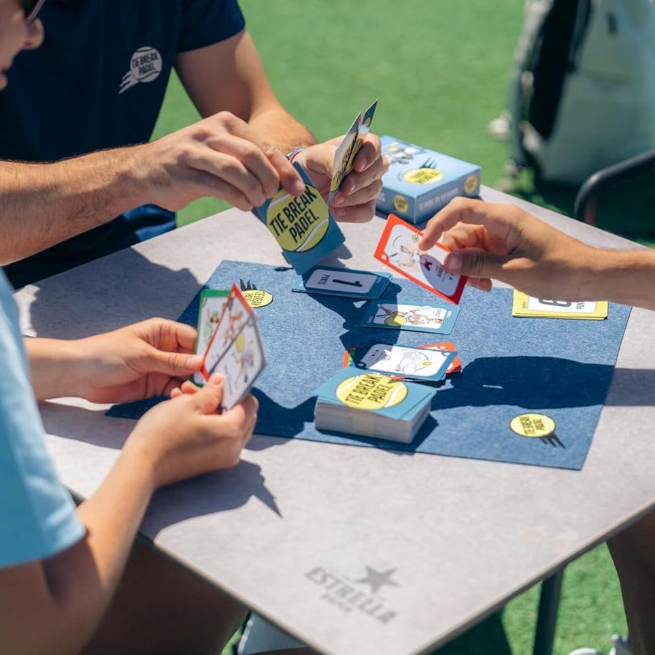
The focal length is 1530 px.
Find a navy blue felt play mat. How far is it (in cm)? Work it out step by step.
Location: (464, 398)
Endpoints: (181, 320), (606, 390)
Apparent span = √((606 - 181)² + (390 - 320)²) = 431 px
True span ≈ 35.0 cm
Distance = focal length × true span / apparent span = 1530 × 35.0 / 431 = 124.2 cm
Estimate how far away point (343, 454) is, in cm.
114.1
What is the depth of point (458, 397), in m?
1.203
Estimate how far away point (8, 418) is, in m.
0.954
